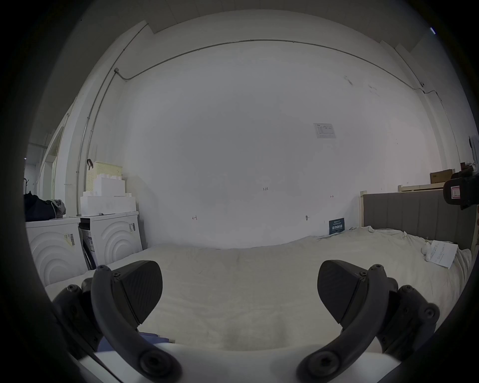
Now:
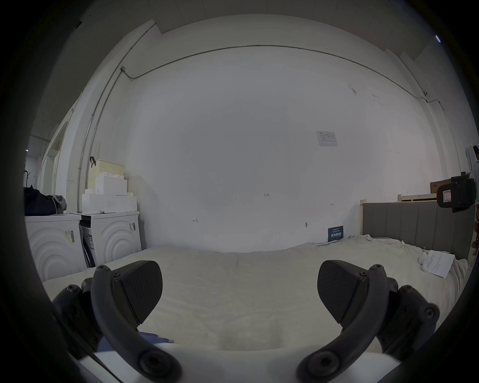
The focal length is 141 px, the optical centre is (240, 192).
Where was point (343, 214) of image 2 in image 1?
[343, 206]
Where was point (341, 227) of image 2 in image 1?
[342, 219]
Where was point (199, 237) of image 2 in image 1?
[199, 235]
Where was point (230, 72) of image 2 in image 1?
[224, 68]
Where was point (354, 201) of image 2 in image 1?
[354, 193]
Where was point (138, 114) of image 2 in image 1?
[133, 115]
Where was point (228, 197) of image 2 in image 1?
[227, 193]
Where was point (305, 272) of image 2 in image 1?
[307, 265]
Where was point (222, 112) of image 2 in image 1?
[217, 108]
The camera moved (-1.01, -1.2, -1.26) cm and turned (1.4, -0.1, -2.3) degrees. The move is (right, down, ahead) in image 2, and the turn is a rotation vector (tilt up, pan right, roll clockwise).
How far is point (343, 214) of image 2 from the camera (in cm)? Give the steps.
In image 1: (343, 206)
Lens distortion: too large to triangulate
Depth by eye ≈ 111.0 cm
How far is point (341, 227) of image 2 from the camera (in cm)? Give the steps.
In image 1: (342, 219)
Lens distortion: too large to triangulate
Depth by eye ≈ 110.2 cm
